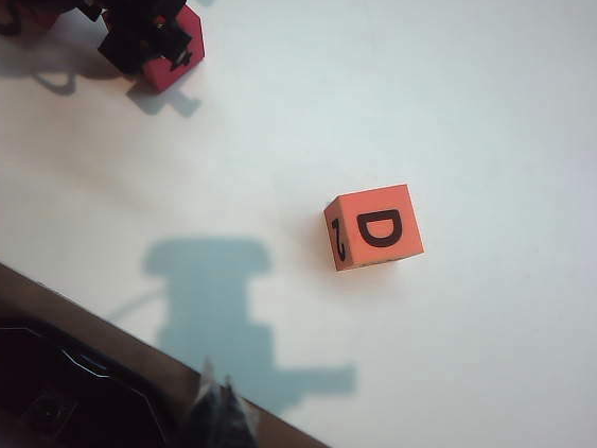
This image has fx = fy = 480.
[request] Is the orange block at (372, 226) left or right of the robot hand?
[reply] right
[request] How far forward along the tool axis does the orange block at (372, 226) sit relative to the gripper's fingertips?
[reply] about 22.0 cm
